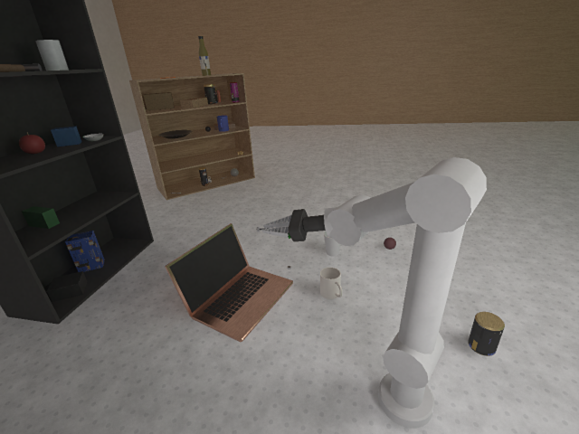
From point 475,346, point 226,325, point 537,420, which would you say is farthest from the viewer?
point 226,325

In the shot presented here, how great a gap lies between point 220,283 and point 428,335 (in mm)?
809

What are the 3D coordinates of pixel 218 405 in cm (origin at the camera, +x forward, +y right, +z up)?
(81.9, -18.9, -50.1)

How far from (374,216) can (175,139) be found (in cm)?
178.5

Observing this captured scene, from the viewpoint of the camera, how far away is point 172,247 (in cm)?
156.5

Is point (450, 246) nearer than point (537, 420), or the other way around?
point (450, 246)

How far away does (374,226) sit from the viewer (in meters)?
0.70

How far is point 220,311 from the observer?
1.12 metres

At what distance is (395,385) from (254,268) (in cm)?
74.7

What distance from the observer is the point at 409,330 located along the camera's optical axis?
2.151 ft

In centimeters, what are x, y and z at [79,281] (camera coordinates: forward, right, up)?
(123.5, -84.3, -25.9)

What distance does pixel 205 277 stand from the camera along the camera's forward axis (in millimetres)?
1169

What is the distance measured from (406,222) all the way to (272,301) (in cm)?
68.1

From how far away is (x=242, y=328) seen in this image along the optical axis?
1.04m

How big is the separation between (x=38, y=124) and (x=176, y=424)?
4.106ft

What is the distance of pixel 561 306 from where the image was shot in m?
1.07

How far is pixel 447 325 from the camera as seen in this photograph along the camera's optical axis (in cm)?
101.8

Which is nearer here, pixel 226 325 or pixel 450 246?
pixel 450 246

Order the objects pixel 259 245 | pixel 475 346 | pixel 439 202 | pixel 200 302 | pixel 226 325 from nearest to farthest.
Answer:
pixel 439 202 → pixel 475 346 → pixel 226 325 → pixel 200 302 → pixel 259 245

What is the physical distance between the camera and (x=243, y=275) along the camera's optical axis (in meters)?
1.30

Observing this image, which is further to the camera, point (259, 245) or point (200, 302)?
point (259, 245)

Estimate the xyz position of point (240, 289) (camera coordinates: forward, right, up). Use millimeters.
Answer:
(1219, -195, -288)

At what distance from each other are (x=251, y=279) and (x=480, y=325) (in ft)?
2.65
